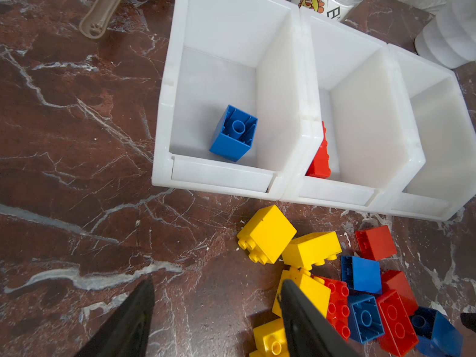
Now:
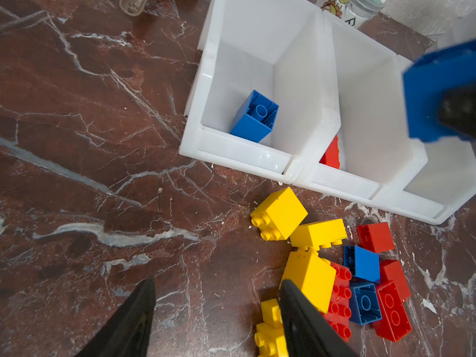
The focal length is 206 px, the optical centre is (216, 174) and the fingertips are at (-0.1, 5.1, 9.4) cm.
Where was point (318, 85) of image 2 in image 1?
[296, 94]
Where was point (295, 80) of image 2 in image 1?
[275, 87]
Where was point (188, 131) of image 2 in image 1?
[157, 162]
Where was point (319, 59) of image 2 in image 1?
[297, 65]
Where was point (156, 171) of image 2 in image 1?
[132, 203]
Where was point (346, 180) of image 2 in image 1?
[337, 189]
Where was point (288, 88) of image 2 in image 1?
[268, 96]
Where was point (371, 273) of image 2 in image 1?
[371, 284]
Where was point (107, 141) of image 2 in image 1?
[78, 177]
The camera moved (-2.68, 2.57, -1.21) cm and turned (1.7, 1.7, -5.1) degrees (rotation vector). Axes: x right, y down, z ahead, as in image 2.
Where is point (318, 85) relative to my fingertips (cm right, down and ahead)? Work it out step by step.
Same point in image 1: (296, 94)
Lens distortion: small
With the camera's turn undone = (296, 94) rotated by (-1.7, -1.7, 5.1) degrees = (295, 109)
Shift in y = 109 - 85 = 24 px
Pixels from centre = 109 - 174 = -65 px
Depth = (focal length * move down - pixels from centre * move ahead) / shift = (206 * 2.57 - (-65) * (-1.21)) / 24 = (529.42 - 78.65) / 24 = 450.77 / 24 = 18.8 cm
Right of the camera: about 9.3 cm
Down from the camera: about -7.6 cm
Offset = (right, down, depth) - fingertips = (9.3, -7.6, 18.8) - (-0.1, 5.1, 9.4) = (9.4, -12.7, 9.4) cm
Is that point where the fingertips would close? no
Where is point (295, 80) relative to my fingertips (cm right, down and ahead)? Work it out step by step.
Same point in image 1: (275, 87)
Lens distortion: small
With the camera's turn undone = (275, 87) rotated by (-1.7, -1.7, 5.1) degrees = (275, 100)
Shift in x = 275 - 295 = -20 px
Pixels from centre = 275 - 216 = 59 px
Depth = (focal length * move right - pixels from centre * move ahead) / shift = (206 * (-2.68) - 59 * (-1.21)) / (-20) = (-552.08 - (-71.39)) / (-20) = -480.69 / (-20) = 24.0 cm
Right of the camera: about 9.3 cm
Down from the camera: about -10.3 cm
Offset = (right, down, depth) - fingertips = (9.3, -10.3, 24.0) - (-0.1, 5.1, 9.4) = (9.4, -15.4, 14.6) cm
Is that point where the fingertips would close? no
